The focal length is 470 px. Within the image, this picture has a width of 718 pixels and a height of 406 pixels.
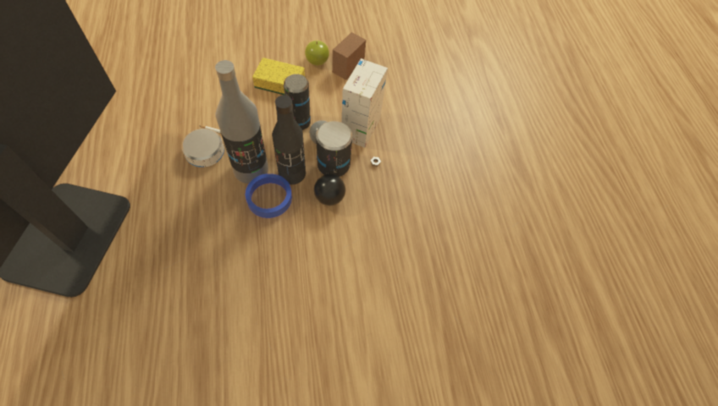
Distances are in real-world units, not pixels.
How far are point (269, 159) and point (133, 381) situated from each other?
0.504m

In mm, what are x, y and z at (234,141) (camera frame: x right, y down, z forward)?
(-232, -115, 880)

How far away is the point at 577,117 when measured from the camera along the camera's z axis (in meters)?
1.155

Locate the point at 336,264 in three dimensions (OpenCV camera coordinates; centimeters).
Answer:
(-4.4, 12.1, 93.0)

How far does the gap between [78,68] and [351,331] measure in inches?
26.95

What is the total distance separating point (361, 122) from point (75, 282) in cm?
63.4

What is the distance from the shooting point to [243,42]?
1217mm

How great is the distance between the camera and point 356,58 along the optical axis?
3.792 ft

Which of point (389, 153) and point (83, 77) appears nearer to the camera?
point (83, 77)

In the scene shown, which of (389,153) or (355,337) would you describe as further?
(389,153)

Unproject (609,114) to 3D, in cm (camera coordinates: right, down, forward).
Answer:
(62.1, -22.0, 116.7)

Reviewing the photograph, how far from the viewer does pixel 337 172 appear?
101.0 centimetres

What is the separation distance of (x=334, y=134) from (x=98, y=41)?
709 millimetres

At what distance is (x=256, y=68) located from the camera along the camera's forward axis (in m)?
1.128

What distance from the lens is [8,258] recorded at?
2.912 ft

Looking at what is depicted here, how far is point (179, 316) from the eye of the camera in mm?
862

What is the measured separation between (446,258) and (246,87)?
628 millimetres

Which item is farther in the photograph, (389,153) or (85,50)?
(389,153)

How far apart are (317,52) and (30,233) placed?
72.5cm

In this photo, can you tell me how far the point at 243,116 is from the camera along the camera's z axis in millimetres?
839

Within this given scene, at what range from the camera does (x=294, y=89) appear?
97.2cm

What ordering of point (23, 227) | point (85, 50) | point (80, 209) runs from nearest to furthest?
point (23, 227), point (85, 50), point (80, 209)

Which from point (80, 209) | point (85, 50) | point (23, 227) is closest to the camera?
point (23, 227)
